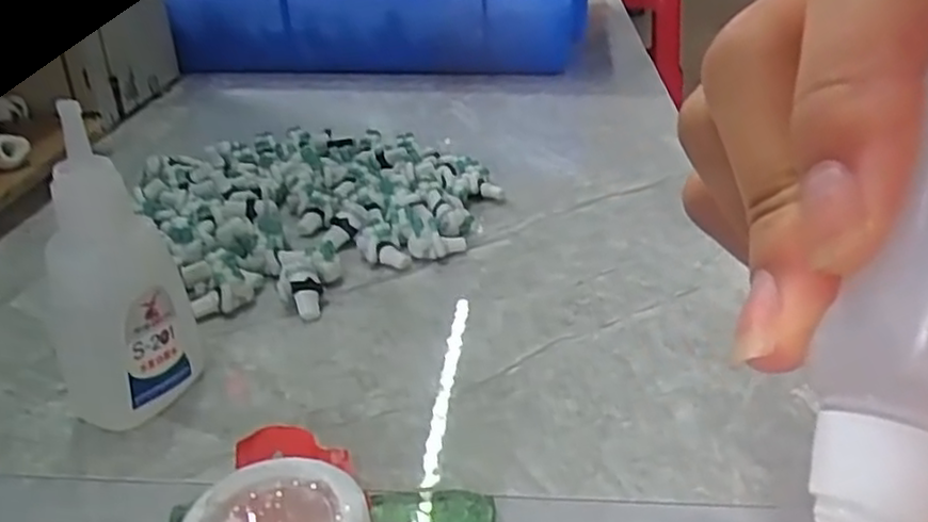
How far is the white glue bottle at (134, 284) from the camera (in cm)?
18.4
